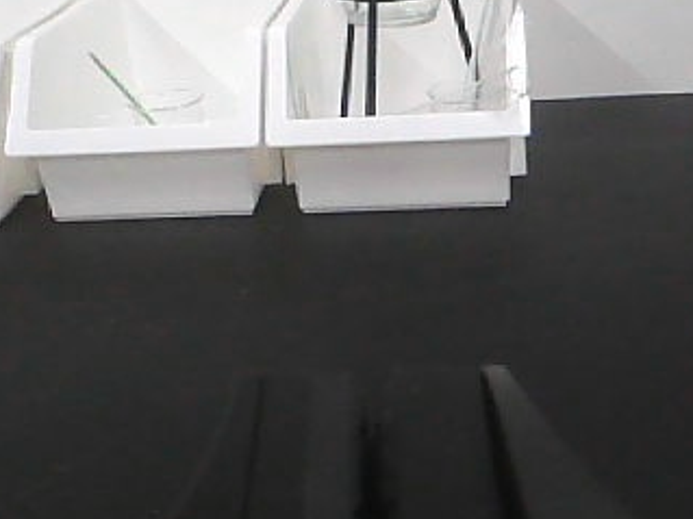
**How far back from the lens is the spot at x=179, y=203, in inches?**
Roughly 26.0 inches from the viewpoint.

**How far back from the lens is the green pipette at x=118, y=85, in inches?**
Roughly 30.0 inches from the viewpoint.

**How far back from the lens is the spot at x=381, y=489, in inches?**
Roughly 3.7 inches from the viewpoint.

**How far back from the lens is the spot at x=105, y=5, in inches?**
Roughly 30.7 inches from the viewpoint.

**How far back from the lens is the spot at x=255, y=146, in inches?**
Roughly 24.3 inches from the viewpoint.

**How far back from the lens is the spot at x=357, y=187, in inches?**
Roughly 25.3 inches from the viewpoint.

